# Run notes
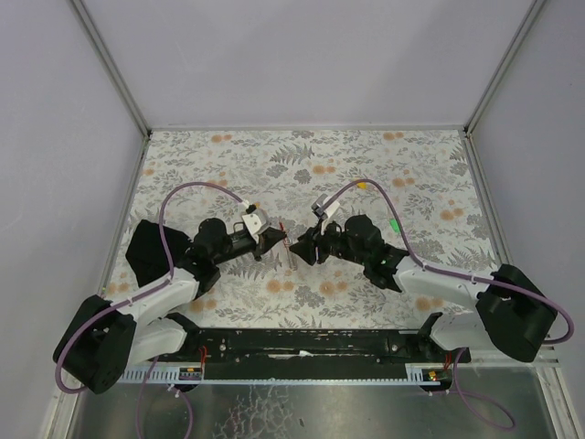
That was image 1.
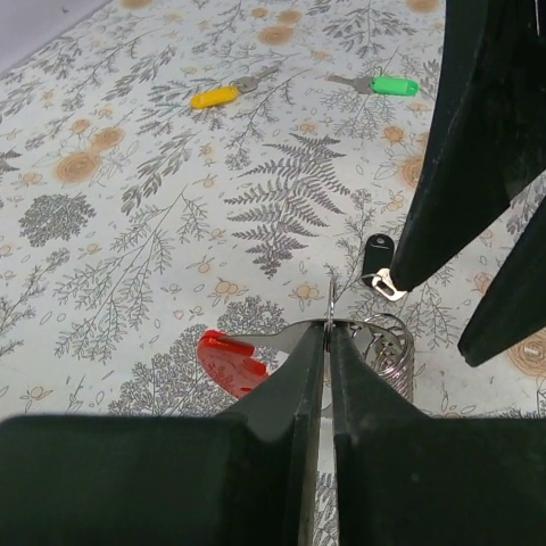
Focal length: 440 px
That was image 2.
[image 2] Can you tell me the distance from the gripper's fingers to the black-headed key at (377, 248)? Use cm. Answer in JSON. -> {"answer_cm": 19}
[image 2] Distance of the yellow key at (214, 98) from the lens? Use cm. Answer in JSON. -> {"answer_cm": 44}
